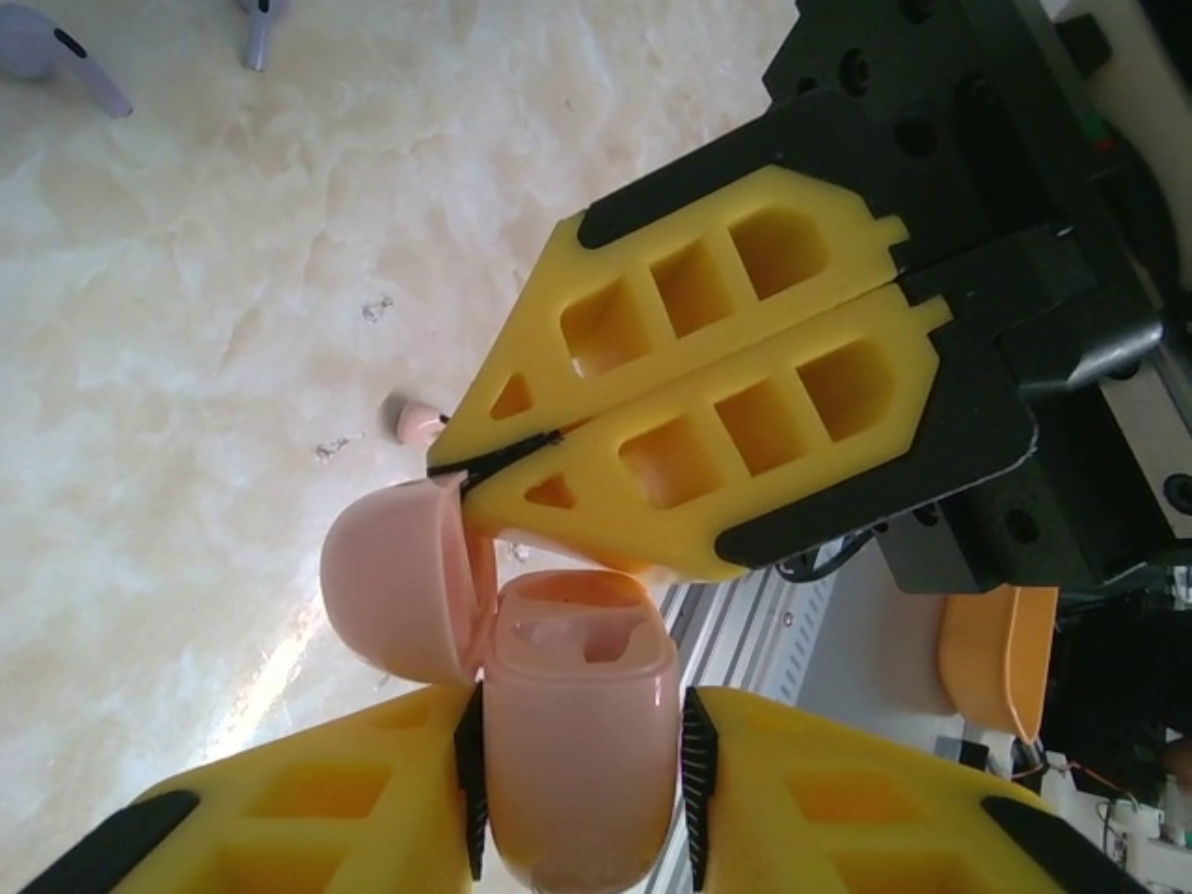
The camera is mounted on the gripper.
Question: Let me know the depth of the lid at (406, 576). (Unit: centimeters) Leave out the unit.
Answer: 8

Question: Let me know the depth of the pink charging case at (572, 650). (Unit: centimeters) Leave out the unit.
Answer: 8

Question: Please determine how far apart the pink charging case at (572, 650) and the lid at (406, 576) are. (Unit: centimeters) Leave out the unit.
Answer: 2

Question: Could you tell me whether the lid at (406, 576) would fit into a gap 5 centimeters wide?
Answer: yes

